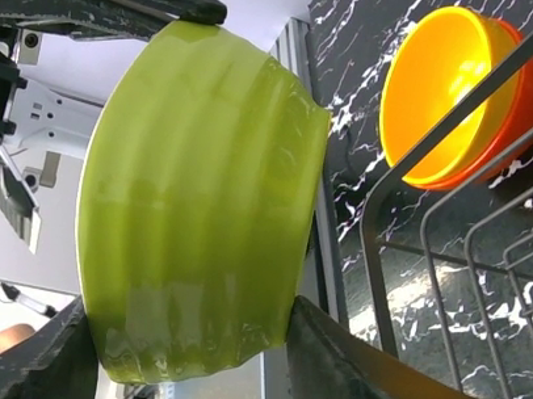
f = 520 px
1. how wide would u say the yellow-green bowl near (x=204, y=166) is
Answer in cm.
5.3 cm
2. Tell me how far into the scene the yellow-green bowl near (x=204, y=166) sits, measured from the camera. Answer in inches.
4.4 in
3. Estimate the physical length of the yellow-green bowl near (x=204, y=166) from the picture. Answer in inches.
3.7 in
